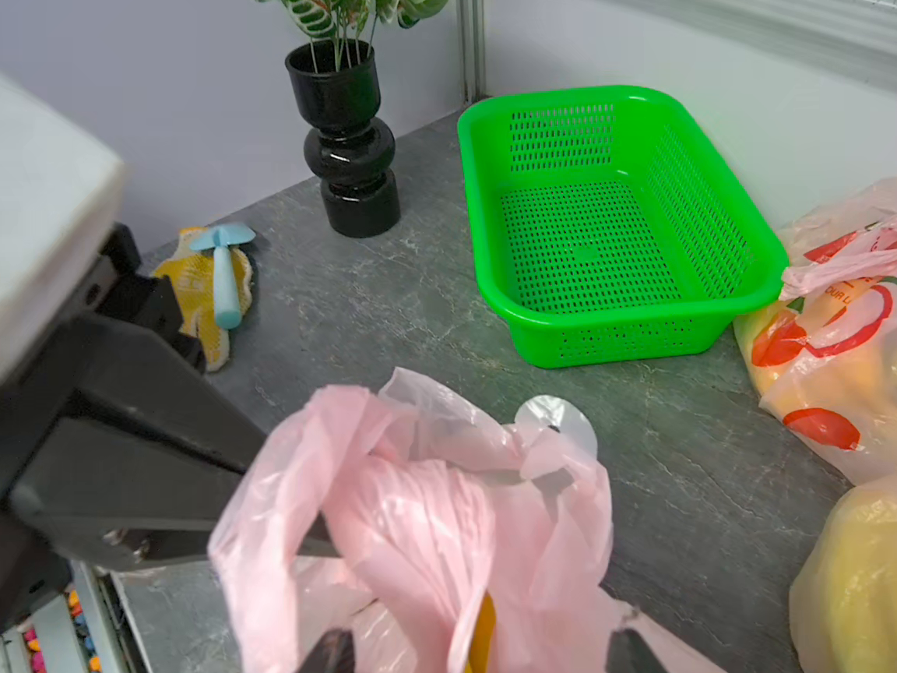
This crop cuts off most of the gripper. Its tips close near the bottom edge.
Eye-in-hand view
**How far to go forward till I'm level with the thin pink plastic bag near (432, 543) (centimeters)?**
2.2 cm

